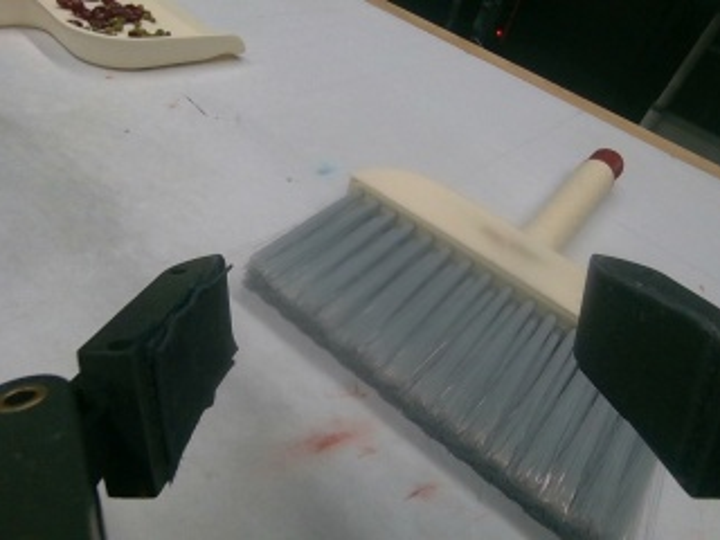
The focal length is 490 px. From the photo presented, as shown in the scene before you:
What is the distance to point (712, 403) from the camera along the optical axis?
0.221 feet

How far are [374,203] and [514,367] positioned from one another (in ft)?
0.298

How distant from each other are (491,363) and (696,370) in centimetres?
10.0

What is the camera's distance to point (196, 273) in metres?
0.089

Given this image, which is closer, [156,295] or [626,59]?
[156,295]

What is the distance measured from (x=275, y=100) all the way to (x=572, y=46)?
1706 mm

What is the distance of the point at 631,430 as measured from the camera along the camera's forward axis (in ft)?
0.522

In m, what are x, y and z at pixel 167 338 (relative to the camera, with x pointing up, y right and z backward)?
(-0.010, -0.028, -0.071)

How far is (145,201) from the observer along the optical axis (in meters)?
0.210

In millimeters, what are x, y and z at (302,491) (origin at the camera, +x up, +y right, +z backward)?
(-63, -16, -139)

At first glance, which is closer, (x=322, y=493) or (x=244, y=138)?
(x=322, y=493)

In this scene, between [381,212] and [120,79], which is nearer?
[381,212]

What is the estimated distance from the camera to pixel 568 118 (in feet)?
1.282

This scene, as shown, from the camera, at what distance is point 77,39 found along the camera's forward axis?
27.3 centimetres

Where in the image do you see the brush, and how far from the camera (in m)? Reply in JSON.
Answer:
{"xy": [475, 304], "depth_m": 0.186}

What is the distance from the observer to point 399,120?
0.323m

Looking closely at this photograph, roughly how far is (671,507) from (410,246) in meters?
0.130

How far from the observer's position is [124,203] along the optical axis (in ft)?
0.677
